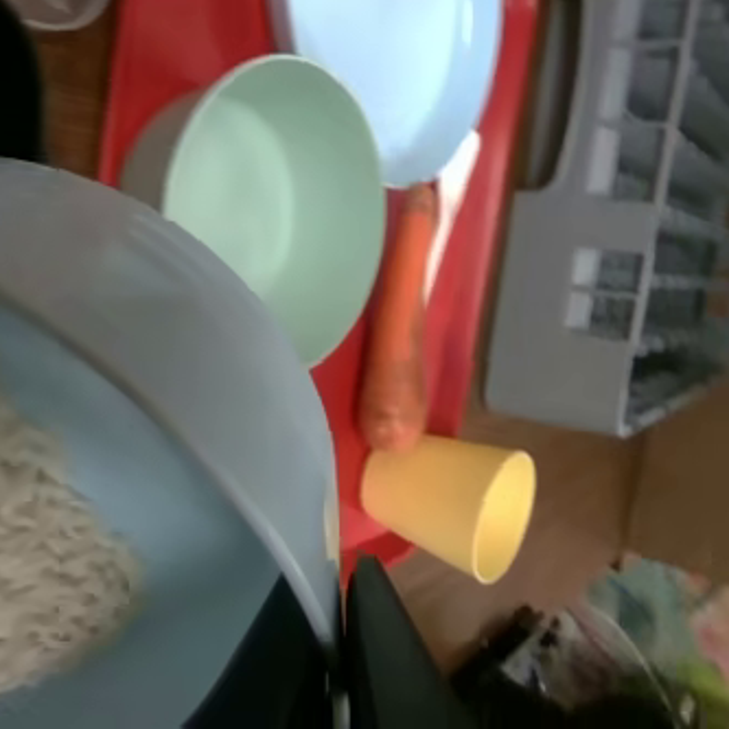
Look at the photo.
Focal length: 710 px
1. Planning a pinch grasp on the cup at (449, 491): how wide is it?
6.5cm
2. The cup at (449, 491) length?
10.2cm
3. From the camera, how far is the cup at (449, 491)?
39.1cm
